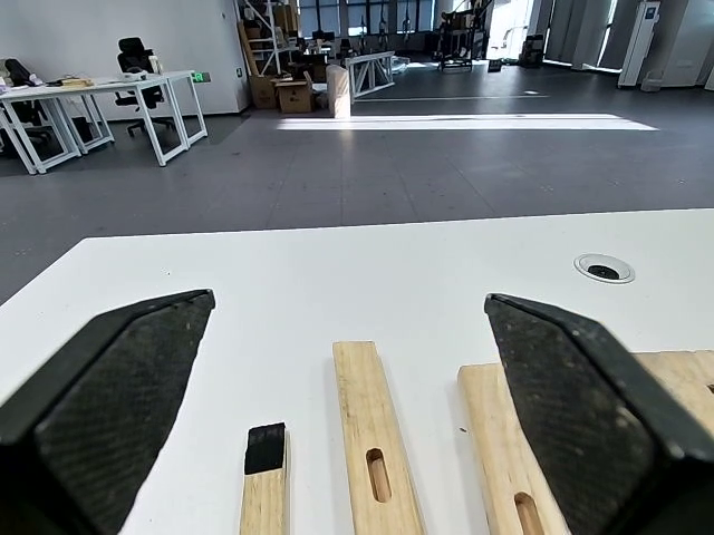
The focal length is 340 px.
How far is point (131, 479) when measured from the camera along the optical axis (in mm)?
62

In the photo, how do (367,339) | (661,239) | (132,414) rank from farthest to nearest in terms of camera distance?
(661,239) → (367,339) → (132,414)

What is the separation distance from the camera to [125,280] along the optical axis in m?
0.41

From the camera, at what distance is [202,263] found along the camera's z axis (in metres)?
0.44

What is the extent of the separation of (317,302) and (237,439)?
0.16 meters

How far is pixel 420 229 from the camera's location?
1.571 ft

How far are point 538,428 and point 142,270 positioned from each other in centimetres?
47.7

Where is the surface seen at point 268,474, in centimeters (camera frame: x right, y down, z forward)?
(-5.5, 12.0, 21.4)

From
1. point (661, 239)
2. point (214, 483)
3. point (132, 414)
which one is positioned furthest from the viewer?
point (661, 239)

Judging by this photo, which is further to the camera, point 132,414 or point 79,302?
point 79,302

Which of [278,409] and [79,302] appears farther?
[79,302]

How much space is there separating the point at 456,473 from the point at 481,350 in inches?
4.42

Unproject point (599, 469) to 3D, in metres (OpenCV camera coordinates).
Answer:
(0.039, 0.030, 0.054)

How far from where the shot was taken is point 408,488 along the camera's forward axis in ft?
0.65

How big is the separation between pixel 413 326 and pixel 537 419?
255 mm

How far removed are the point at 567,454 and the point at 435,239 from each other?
412 millimetres

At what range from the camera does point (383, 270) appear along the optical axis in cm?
40.5

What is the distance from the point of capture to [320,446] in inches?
9.23

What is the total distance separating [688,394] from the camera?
22.5 cm

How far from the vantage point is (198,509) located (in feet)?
0.68

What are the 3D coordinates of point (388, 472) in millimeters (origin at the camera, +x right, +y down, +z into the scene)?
(20, 115, 207)

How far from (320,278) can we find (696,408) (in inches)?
13.04

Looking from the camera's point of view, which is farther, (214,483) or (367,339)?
(367,339)
